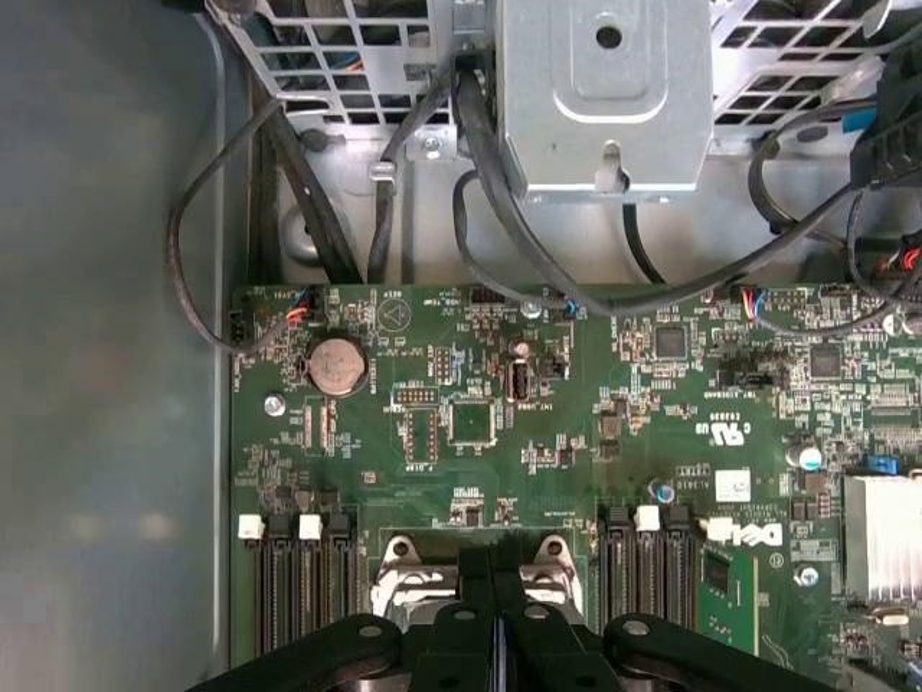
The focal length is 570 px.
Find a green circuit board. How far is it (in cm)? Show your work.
Pixel: (494, 418)
Opposite edges: (232, 477), (840, 488)
Size in the image = √((840 − 232)² + (488 − 477)²) = 608 px
True size ≈ 22.4 cm
Distance from the camera = focal length × true size ÷ size in the image = 570 × 22.4 ÷ 608 = 21.0 cm
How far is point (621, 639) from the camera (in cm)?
10.5
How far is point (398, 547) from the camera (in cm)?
20.8
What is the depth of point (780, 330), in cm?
19.7
